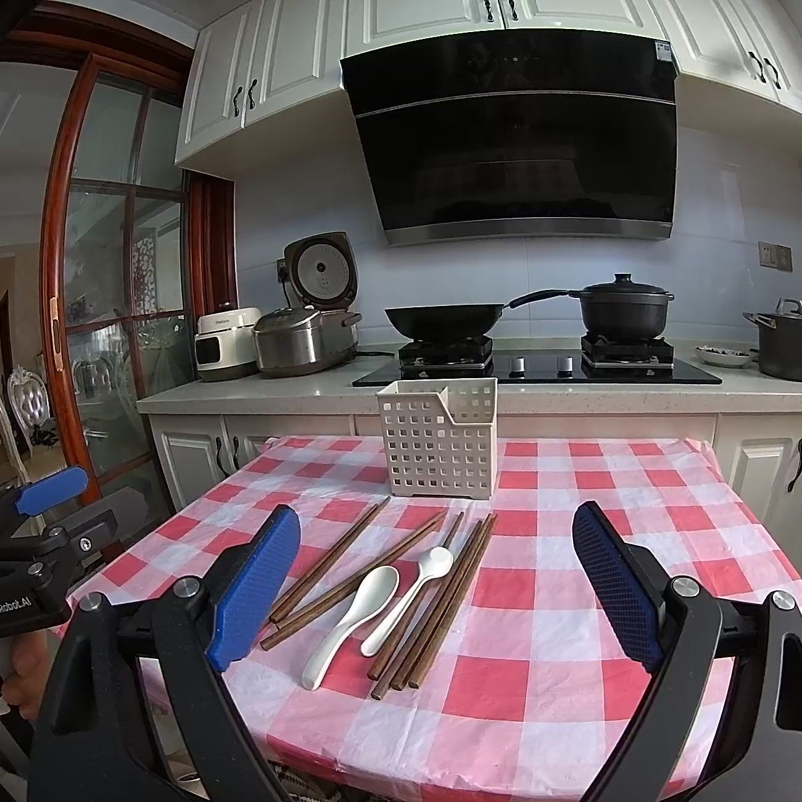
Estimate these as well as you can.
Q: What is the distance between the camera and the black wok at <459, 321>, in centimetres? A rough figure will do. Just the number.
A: 86
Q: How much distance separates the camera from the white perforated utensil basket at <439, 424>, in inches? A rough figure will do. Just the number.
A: 19
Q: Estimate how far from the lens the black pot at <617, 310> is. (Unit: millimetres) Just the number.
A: 774
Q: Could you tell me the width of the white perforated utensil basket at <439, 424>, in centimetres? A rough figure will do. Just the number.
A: 14
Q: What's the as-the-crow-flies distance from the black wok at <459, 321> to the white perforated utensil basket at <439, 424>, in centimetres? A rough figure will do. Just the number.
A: 45
